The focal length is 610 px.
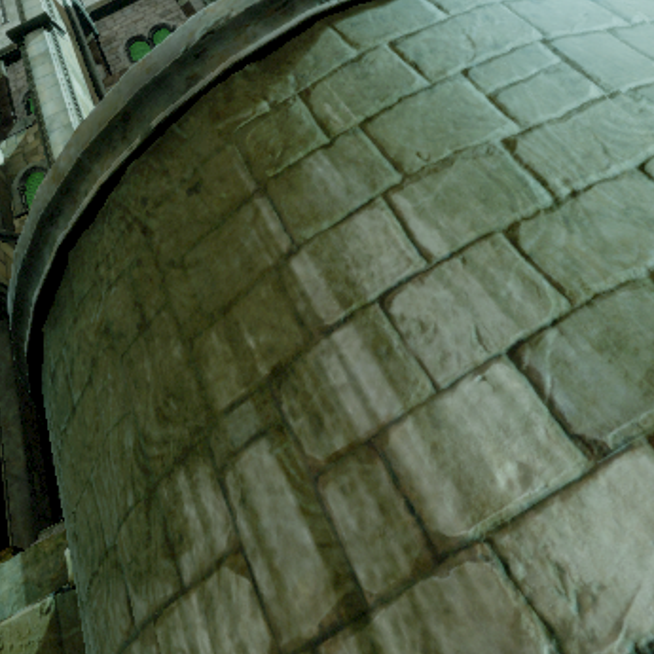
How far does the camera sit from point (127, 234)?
2967 millimetres

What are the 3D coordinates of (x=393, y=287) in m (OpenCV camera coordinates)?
(0.23, -0.15, 2.17)

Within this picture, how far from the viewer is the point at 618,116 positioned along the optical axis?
7.64 feet

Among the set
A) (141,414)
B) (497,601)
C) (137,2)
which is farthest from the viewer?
(137,2)

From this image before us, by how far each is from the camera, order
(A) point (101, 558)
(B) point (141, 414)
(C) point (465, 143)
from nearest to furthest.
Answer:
(C) point (465, 143)
(B) point (141, 414)
(A) point (101, 558)

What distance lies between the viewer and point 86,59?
13.7 m

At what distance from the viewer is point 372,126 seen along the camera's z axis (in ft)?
8.18

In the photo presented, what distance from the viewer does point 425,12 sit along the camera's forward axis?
111 inches

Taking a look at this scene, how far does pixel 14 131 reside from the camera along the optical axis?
18.5 meters

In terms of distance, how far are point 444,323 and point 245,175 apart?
3.78 feet

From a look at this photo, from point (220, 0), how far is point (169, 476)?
2409mm

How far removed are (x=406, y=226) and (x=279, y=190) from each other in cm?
58

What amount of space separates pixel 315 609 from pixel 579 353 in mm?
1090

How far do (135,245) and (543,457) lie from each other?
6.65ft

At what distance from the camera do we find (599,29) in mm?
2734

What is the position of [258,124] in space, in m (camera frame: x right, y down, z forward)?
(-0.32, -0.95, 2.71)

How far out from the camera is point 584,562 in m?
1.71

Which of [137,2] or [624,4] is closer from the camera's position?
[624,4]

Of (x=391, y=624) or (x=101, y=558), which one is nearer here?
(x=391, y=624)

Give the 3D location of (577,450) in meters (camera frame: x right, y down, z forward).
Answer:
(0.68, 0.32, 1.81)

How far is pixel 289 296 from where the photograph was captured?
233cm

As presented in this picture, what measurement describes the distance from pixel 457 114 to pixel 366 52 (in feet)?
1.99
